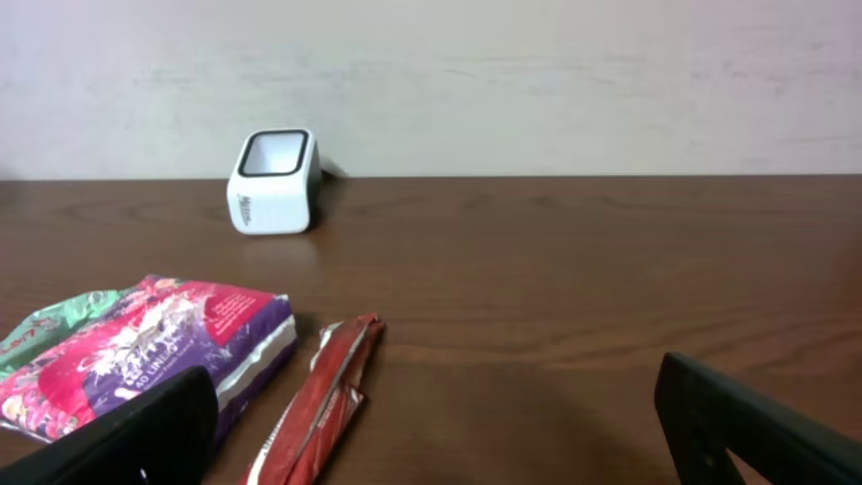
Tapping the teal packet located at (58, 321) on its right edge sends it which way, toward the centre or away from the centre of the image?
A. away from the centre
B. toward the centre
A
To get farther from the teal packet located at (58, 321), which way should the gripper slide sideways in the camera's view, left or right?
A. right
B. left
A
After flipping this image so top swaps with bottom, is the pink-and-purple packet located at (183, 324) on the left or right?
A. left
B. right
A
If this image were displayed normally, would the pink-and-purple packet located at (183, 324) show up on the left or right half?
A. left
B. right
A
